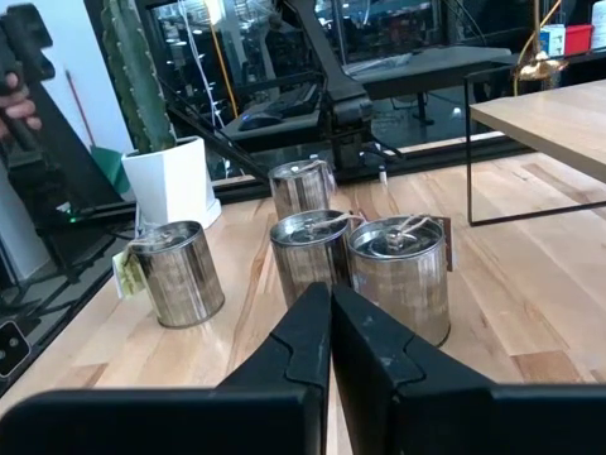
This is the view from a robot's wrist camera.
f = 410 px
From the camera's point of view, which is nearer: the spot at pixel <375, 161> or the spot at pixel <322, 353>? spot at pixel <322, 353>
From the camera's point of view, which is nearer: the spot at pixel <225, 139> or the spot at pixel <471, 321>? spot at pixel <471, 321>
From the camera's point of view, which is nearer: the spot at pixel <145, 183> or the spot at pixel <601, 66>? spot at pixel <145, 183>
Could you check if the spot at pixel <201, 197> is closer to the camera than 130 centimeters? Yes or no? Yes.
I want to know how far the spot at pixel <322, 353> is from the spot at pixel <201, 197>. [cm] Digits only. 63.3
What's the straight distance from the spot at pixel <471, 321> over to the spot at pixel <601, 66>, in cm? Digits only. 259.2
